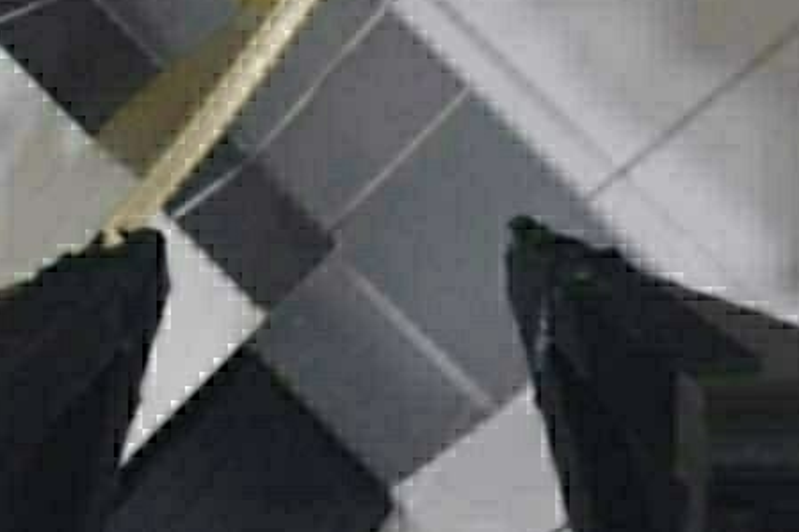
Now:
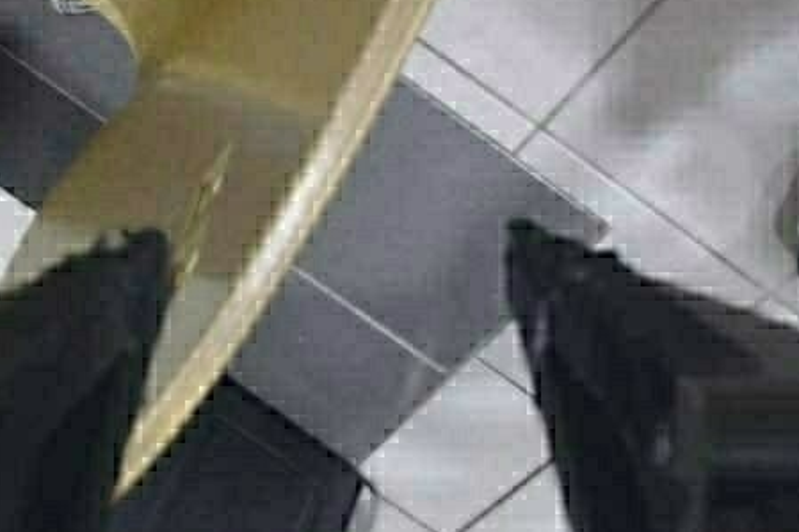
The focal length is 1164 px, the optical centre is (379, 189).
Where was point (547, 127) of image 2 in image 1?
[628, 173]
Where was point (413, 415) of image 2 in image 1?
[456, 443]
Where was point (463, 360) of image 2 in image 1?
[511, 393]
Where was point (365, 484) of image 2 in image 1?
[394, 511]
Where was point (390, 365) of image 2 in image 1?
[440, 389]
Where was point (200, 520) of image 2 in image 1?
[233, 509]
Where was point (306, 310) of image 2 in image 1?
[367, 322]
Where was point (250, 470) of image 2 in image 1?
[289, 473]
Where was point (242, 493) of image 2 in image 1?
[278, 493]
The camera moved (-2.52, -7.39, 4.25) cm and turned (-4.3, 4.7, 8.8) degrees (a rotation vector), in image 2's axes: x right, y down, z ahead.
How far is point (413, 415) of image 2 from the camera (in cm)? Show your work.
Match in image 1: (456, 443)
Lens distortion: small
Without the rotation = (456, 443) rotated by (4.3, -4.7, -8.8) degrees = (391, 345)
Disparity in y = 345 − 415 = -70 px
Pixels from centre = 345 − 189 = 156 px
Depth = (focal length × move down − pixels from centre × move ahead) / disparity = (1164 × (-7.39) − 156 × 4.25) / (-70) = (-8601.96 − 663) / (-70) = -9264.96 / (-70) = 132.4 cm
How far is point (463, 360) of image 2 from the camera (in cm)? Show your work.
Match in image 1: (511, 393)
Lens distortion: small
Without the rotation = (511, 393) rotated by (4.3, -4.7, -8.8) degrees = (437, 288)
Disparity in y = 288 − 360 = -72 px
Pixels from centre = 288 − 189 = 99 px
Depth = (focal length × move down − pixels from centre × move ahead) / disparity = (1164 × (-7.39) − 99 × 4.25) / (-72) = (-8601.96 − 420.75) / (-72) = -9022.71 / (-72) = 125.3 cm
